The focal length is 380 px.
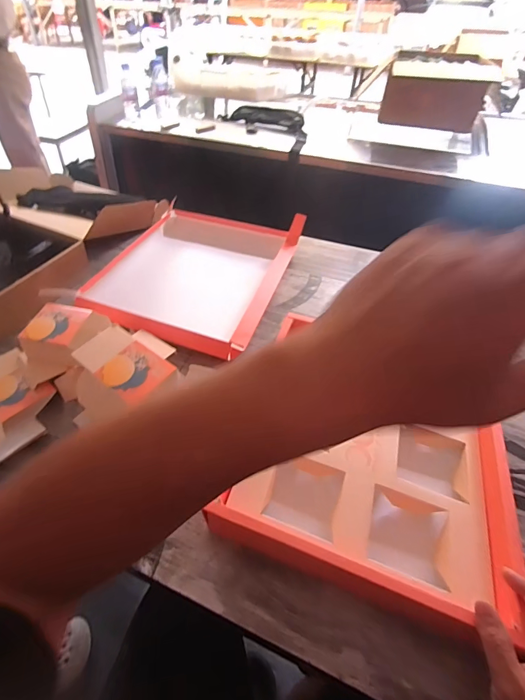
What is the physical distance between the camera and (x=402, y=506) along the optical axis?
1.701 feet

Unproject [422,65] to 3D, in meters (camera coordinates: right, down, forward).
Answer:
(0.579, -1.058, 1.371)

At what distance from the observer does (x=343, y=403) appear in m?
0.19

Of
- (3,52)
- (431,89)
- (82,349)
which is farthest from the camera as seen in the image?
(3,52)

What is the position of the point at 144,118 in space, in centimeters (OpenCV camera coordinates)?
(-44.1, -86.8, 128.8)

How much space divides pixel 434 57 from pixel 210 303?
1.38 metres

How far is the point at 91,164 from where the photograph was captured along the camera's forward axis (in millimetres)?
1527

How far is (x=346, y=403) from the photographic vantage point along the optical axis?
0.19 meters

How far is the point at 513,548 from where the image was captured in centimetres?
45.6

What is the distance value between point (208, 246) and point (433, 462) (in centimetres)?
65.9

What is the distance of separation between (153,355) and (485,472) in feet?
1.54

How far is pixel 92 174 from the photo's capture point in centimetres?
152.3

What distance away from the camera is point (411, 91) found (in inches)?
49.05

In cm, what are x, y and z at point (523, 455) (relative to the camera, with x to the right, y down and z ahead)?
(36.9, 14.4, 60.1)

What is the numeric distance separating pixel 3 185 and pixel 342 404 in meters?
1.05

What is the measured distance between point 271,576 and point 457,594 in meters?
0.19

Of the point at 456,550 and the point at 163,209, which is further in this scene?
the point at 163,209

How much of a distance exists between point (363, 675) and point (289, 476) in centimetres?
20.5

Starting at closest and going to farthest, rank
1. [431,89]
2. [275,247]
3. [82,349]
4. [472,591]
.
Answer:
[472,591] → [82,349] → [275,247] → [431,89]

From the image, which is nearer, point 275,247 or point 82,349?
point 82,349

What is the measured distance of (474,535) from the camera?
486mm

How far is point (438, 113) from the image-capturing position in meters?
1.27

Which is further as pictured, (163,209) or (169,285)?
(163,209)
